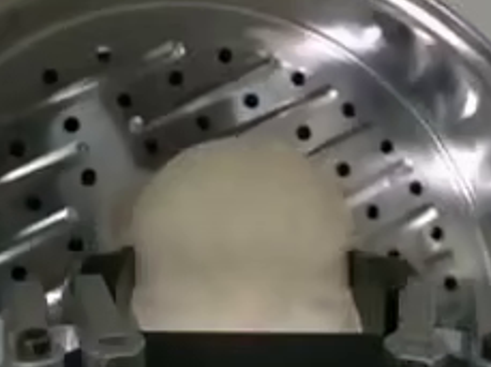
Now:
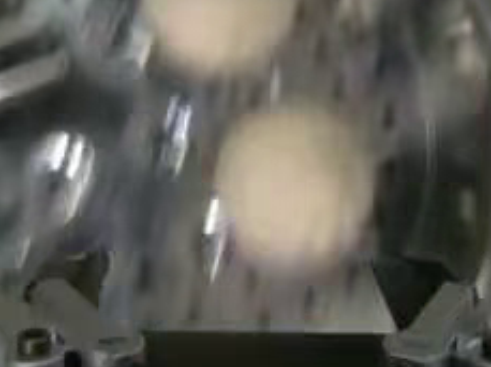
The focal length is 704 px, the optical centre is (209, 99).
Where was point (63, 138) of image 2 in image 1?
hidden
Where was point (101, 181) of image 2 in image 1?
out of view
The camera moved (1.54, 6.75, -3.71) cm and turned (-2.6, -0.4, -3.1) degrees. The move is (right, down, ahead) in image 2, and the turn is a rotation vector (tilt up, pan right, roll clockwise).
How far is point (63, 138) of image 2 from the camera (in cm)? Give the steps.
Match in image 1: hidden, so can't triangulate
Depth: about 32.4 cm
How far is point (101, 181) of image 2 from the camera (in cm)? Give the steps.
Match in image 1: out of view, so can't triangulate
Depth: about 32.6 cm
